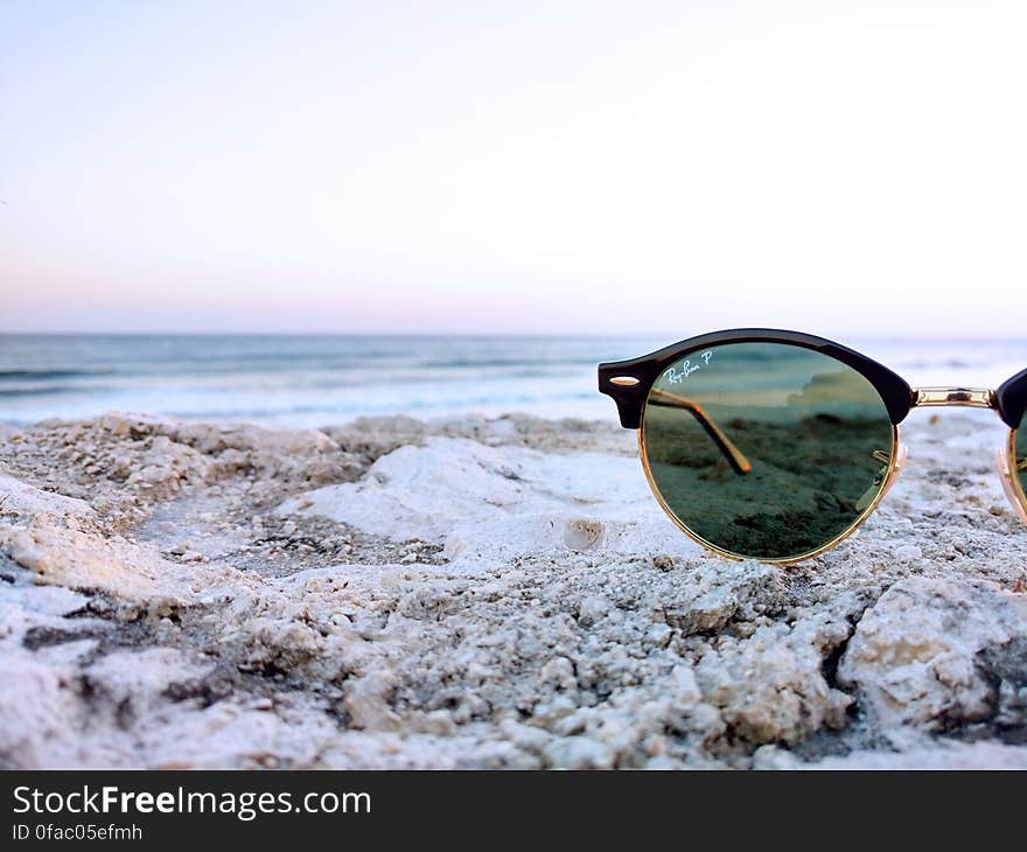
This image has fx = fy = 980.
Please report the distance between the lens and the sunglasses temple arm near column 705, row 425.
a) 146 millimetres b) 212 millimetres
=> b
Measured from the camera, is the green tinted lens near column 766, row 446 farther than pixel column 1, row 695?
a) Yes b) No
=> a
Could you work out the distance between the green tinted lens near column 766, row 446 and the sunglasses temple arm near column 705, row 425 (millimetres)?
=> 16 millimetres.
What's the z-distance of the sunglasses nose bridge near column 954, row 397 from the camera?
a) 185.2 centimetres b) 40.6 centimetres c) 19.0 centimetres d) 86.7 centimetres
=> c
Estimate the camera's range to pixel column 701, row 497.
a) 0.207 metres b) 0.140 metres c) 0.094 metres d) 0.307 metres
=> a
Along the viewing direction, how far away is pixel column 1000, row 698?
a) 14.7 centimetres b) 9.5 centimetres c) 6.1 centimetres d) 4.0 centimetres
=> a
